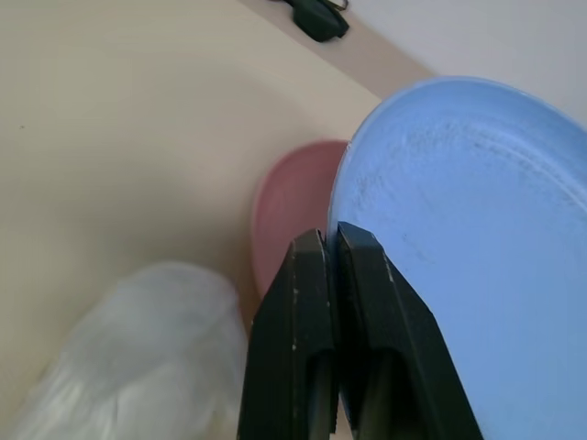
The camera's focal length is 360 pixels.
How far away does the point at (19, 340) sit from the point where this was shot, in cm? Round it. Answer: 14 cm
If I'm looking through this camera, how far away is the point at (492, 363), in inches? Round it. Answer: 5 in
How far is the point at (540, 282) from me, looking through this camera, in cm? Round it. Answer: 15 cm
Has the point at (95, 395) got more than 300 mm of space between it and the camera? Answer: No
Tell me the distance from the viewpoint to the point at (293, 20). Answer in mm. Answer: 407 mm
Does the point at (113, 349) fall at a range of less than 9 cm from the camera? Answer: No
